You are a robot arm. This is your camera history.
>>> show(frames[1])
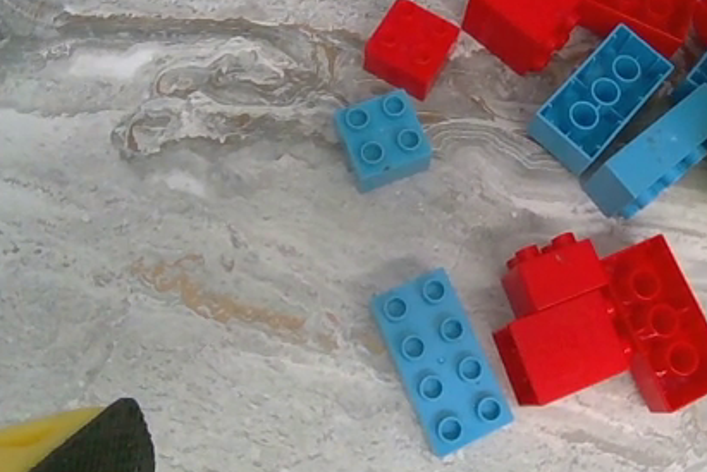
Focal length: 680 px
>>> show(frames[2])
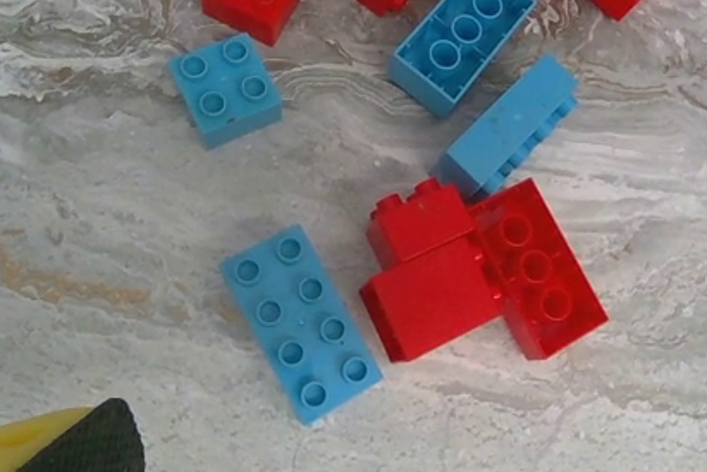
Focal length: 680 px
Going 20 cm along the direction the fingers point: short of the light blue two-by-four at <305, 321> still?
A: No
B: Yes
A
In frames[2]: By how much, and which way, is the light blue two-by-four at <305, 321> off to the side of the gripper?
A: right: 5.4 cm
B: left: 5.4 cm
B
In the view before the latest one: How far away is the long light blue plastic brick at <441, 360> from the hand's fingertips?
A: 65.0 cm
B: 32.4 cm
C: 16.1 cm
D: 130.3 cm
C
